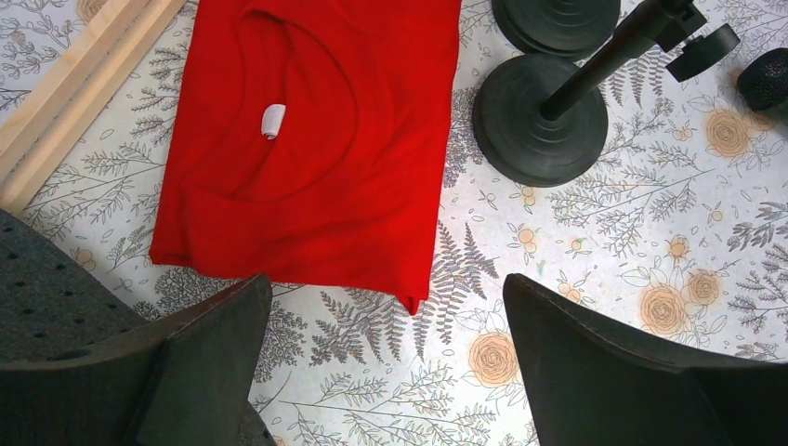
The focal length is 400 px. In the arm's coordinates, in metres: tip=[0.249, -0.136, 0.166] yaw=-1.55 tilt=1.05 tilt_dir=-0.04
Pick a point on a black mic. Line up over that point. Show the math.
Black mic: at (762, 83)
Spot straight below the gripper: (372, 285)
Error right in the picture: about 0.320 m
Error up in the picture: about 0.166 m
Picture right, in the arm's axes = (cos(yaw), sin(yaw)) = (cos(-1.55), sin(-1.55)) = (0.021, -1.000)
Picture up, in the arm's axes = (-sin(yaw), cos(yaw)) = (1.000, 0.021)
Move = error right * picture right + error up * picture up = 0.320 * (0.021, -1.000) + 0.166 * (1.000, 0.021) = (0.173, -0.317) m
Target = tip + move = (0.249, -0.136) + (0.173, -0.317) = (0.422, -0.453) m
Length of the move = sqrt(0.173^2 + (-0.317)^2) = 0.361 m
Lined up to begin with (within 0.02 m)? 0.361 >= 0.02, so no
